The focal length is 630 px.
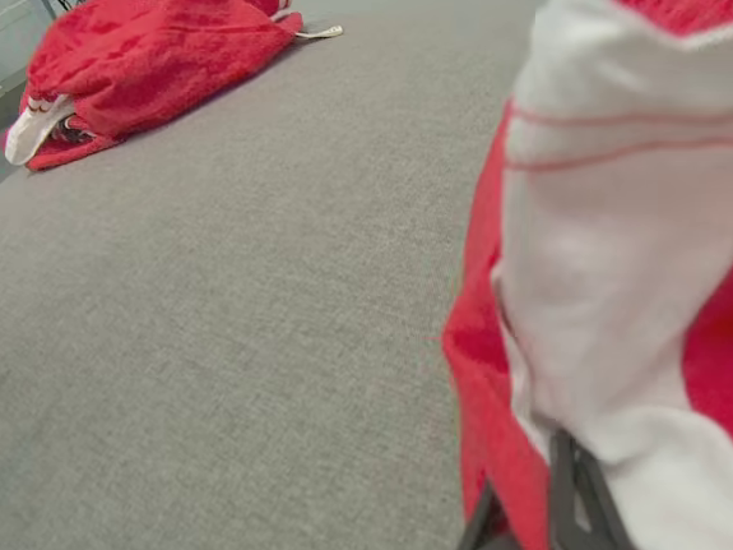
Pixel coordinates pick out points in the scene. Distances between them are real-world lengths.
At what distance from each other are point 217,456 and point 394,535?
0.066m

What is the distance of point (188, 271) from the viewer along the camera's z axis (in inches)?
10.40

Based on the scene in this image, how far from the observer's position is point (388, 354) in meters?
0.173

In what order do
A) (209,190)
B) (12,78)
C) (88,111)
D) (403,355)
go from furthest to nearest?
(12,78) → (88,111) → (209,190) → (403,355)

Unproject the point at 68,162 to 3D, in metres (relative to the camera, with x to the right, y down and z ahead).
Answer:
(-0.178, -0.065, 0.464)

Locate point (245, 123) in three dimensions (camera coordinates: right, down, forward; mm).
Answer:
(-59, -76, 374)

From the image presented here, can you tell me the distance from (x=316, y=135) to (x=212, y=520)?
194mm

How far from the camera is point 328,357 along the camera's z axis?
0.185 meters

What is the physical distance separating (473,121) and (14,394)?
0.198m

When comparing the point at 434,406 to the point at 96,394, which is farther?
the point at 96,394

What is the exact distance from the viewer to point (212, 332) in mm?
224

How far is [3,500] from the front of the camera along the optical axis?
218mm

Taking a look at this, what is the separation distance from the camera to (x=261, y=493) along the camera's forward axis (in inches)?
6.30

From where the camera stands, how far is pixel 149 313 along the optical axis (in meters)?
0.253

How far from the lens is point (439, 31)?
387mm

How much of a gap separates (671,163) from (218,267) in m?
0.196

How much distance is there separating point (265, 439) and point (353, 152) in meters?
0.145

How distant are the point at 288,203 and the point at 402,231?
68 mm

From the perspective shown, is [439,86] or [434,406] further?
[439,86]

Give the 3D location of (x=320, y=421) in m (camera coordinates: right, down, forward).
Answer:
(-0.012, 0.038, 0.167)

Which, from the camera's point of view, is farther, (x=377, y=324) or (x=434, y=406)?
(x=377, y=324)

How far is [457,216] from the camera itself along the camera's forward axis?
21.0 cm

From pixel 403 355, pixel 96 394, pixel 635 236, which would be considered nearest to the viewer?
pixel 635 236
